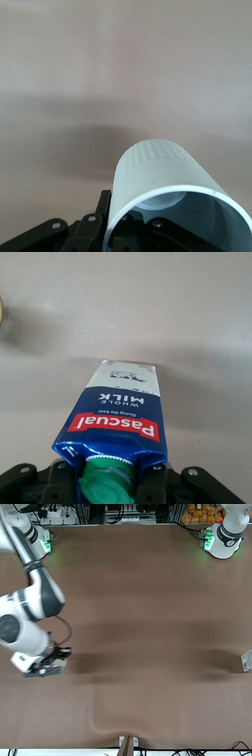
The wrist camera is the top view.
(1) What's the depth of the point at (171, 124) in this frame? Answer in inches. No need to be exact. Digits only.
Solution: 13
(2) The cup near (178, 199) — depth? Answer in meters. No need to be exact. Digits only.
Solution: 0.20
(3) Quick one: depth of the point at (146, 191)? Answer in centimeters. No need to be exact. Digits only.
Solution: 10
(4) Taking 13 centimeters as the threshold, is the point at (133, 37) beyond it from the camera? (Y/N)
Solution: Y
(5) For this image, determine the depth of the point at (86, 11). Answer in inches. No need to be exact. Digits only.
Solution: 13
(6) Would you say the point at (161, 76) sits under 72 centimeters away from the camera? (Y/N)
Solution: Y
